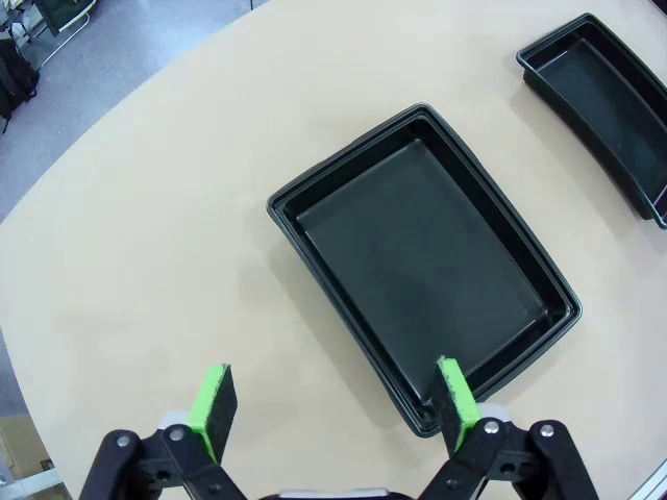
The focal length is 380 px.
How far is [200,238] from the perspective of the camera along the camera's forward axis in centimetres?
28.5

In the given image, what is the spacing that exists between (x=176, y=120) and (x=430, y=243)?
0.247 metres

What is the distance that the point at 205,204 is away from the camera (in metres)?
0.290

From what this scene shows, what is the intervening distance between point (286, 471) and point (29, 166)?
1911 millimetres

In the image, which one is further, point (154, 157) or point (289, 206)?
point (154, 157)

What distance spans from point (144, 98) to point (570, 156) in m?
0.397

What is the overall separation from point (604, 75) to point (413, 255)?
0.907 feet

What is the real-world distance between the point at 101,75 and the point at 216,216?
168.5 centimetres

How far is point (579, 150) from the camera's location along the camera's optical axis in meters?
0.261

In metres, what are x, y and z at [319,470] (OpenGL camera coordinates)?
(-0.010, -0.157, -0.244)

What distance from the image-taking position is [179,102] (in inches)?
12.32

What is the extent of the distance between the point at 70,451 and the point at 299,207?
0.326 meters

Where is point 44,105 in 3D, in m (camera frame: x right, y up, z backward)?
(-1.498, 0.774, -1.418)

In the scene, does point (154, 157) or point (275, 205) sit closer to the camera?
point (275, 205)

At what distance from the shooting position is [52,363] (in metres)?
0.284

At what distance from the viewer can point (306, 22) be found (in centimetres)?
31.3

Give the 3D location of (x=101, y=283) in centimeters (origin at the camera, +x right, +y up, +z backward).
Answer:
(-20.6, -2.6, -29.0)

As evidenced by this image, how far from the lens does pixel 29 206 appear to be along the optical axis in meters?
0.320

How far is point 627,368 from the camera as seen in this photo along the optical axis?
22.6 centimetres

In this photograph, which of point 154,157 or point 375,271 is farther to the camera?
point 154,157

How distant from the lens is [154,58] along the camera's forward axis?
4.417 ft
